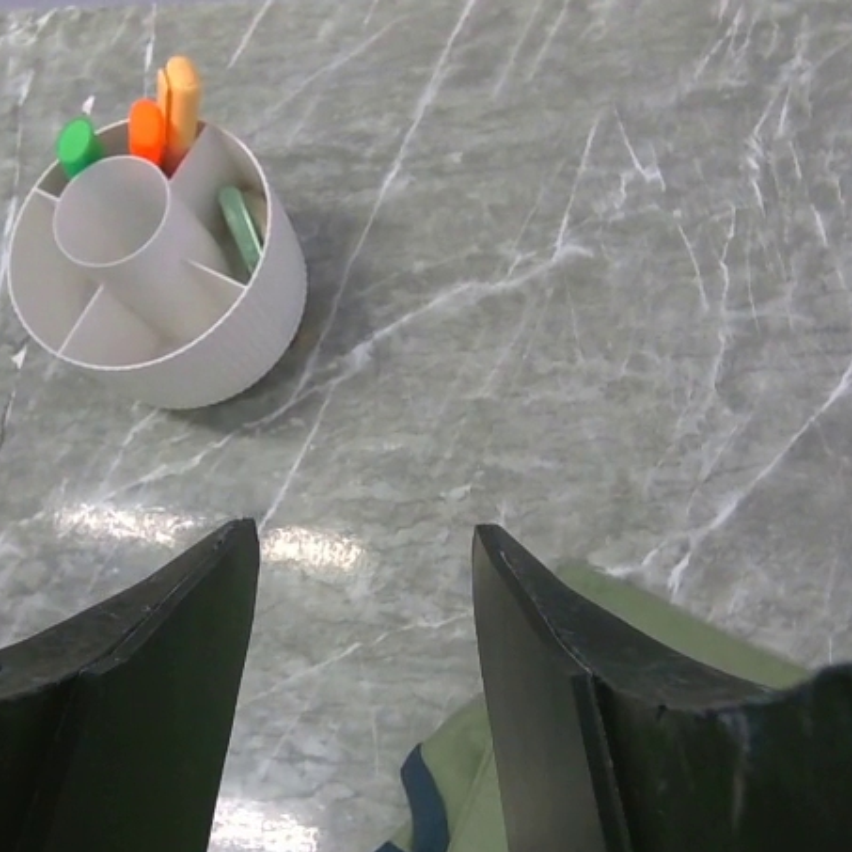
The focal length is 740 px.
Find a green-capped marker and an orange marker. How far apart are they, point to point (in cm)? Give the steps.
Green-capped marker: at (78, 149), depth ≈ 36.5 cm
Orange marker: at (149, 126), depth ≈ 36.7 cm
Difference across the image ≈ 3.7 cm
Depth difference = 36.7 - 36.5 = 0.2 cm
Distance = √(difference across the image² + depth difference²) = √(3.7² + 0.2²) = 3.7 cm
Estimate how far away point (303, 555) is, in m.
0.423
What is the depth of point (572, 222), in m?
0.446
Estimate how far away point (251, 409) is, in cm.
45.2
